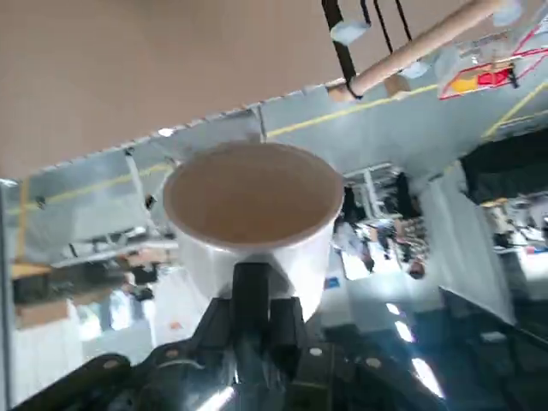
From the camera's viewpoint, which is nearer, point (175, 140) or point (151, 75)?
point (151, 75)

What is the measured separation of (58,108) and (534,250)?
6577 millimetres

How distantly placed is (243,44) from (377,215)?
506.7cm

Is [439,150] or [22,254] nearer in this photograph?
[22,254]

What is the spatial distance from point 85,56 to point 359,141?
340.4 centimetres

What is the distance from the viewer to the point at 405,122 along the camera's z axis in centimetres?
328.1

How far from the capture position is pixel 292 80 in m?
0.563

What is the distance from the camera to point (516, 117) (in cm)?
382.3

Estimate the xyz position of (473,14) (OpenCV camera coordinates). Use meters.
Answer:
(0.121, -0.120, 0.202)

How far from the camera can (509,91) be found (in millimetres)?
3018

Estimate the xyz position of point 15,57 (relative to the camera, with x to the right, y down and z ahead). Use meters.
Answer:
(-0.311, -0.180, 0.392)

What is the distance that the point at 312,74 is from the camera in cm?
55.7

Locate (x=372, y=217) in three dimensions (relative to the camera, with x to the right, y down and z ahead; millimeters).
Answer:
(1528, 141, 5261)

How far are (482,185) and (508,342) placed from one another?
247.6 centimetres

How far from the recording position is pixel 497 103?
10.629 feet

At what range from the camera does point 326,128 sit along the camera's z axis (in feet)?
9.912

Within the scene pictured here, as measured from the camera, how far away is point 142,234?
278.3cm

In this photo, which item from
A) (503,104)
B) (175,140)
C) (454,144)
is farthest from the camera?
(454,144)

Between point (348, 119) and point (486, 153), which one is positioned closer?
point (348, 119)

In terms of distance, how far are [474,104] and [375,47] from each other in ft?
10.754

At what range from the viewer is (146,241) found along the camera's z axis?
2.397m

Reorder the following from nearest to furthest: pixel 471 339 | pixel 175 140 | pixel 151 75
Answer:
pixel 151 75 → pixel 175 140 → pixel 471 339

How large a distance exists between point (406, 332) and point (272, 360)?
6814 mm
